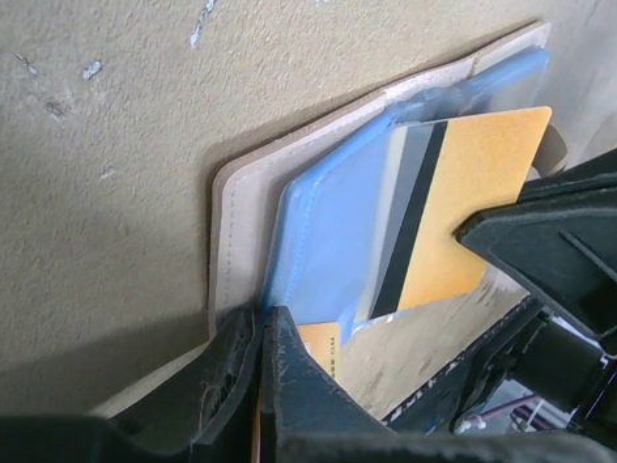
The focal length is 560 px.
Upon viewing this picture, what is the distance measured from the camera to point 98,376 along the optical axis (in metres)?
0.123

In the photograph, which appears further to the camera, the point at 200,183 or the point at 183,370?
the point at 200,183

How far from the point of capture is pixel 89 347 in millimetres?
115

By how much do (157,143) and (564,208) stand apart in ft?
0.470

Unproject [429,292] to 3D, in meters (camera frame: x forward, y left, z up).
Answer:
(0.216, -0.046, -0.023)

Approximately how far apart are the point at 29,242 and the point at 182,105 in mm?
36

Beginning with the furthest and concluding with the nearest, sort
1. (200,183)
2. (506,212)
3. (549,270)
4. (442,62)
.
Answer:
1. (549,270)
2. (506,212)
3. (442,62)
4. (200,183)

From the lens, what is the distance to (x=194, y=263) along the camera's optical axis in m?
0.128

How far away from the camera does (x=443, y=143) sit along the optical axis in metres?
0.166

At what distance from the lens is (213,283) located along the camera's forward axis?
133mm

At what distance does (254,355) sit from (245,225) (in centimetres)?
3.3

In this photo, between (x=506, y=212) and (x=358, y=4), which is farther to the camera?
(x=506, y=212)

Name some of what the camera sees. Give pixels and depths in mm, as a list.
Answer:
- gold card (480, 179): 183 mm

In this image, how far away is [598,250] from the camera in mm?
205

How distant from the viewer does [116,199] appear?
0.102 m

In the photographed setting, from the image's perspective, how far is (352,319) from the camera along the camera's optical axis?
19.3 centimetres

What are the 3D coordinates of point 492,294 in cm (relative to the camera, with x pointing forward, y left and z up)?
(38.0, -12.3, -4.2)
